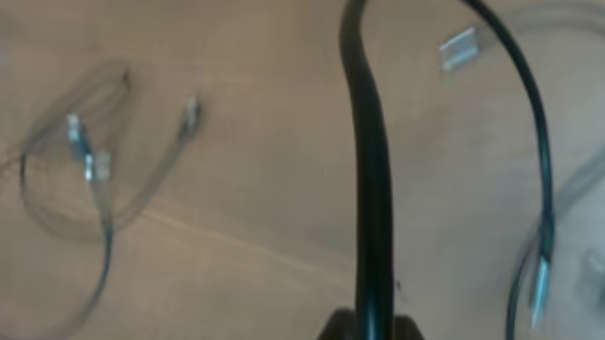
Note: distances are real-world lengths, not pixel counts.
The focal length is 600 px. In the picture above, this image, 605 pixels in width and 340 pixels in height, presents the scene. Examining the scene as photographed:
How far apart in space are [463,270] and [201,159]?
0.722 feet

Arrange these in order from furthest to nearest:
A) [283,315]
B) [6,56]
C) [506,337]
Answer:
[6,56] > [283,315] > [506,337]

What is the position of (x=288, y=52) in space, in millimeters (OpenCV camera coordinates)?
(-10, -92, 471)

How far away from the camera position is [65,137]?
543 millimetres

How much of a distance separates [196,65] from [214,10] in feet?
0.162

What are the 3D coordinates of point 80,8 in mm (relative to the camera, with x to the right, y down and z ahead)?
(-199, -147, 563)

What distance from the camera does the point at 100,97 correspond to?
53.6cm

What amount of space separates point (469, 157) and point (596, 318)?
12.9 centimetres

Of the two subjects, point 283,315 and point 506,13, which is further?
point 283,315

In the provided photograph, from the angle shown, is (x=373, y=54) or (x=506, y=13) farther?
(x=373, y=54)

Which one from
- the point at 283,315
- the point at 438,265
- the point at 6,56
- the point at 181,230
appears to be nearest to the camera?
the point at 438,265

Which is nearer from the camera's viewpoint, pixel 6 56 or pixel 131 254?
pixel 131 254

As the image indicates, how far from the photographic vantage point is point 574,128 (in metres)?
0.376

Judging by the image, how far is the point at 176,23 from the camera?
0.518 metres

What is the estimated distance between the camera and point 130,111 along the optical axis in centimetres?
52.1

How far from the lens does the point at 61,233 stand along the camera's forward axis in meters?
0.527

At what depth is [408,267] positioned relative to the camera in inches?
16.02

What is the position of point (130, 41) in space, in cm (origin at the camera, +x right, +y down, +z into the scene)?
(-14.7, -11.2, 53.4)

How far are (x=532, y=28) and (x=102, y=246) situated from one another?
372mm

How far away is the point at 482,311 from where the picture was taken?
0.383m

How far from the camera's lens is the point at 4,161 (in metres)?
0.565

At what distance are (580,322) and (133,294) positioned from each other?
32.7 centimetres

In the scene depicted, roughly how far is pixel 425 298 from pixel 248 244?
0.138 metres
